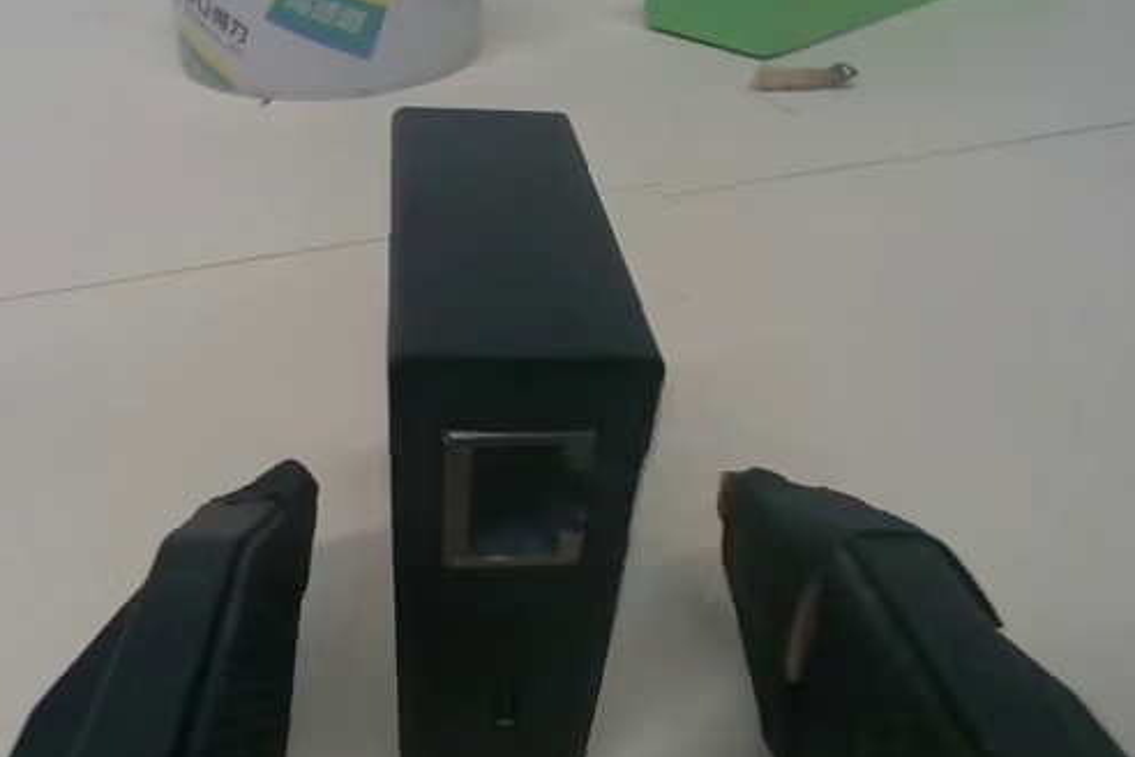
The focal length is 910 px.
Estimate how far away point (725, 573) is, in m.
0.105
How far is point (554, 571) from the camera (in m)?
0.082
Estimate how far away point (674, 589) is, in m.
0.108
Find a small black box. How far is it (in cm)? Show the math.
Location: (524, 358)
Opposite edges: (391, 450), (647, 450)
Span in pixels = 647 − 391 = 256 px
Real span ≈ 2.1 cm
Distance from the camera = focal length × real span ÷ span in pixels = 910 × 2.1 ÷ 256 = 7.5 cm
